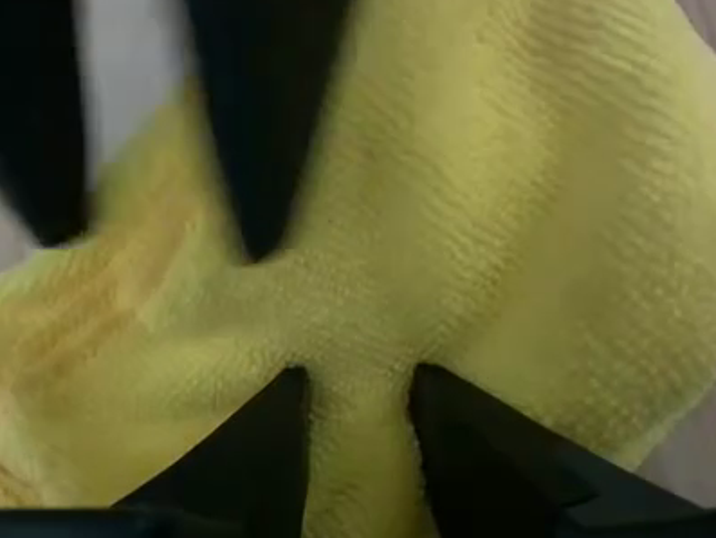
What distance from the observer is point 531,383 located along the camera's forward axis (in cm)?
9.4

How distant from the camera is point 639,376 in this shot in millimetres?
89

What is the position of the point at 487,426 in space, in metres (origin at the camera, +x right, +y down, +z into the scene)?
(0.017, 0.021, 0.079)

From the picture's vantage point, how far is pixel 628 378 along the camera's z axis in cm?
8.9

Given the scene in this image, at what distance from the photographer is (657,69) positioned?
96mm

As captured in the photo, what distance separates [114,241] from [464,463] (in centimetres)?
7.9

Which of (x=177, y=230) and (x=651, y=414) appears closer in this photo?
(x=651, y=414)

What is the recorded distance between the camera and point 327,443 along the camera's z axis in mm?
97

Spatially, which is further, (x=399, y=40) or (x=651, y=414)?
(x=399, y=40)

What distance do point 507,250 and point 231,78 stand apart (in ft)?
0.180

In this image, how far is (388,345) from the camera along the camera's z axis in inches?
3.94

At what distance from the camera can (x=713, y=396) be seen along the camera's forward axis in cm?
8.8

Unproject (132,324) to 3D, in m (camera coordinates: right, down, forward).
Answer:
(-0.044, 0.011, 0.109)

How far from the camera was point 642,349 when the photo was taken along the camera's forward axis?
8.9cm

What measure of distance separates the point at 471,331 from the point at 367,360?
18 millimetres

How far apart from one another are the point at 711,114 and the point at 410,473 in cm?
7.3

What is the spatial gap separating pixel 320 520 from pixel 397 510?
13 millimetres

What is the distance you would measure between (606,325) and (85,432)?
0.296 ft

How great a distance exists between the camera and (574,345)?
0.304ft

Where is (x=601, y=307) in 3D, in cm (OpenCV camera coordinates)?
(3.7, 0.6, 9.2)
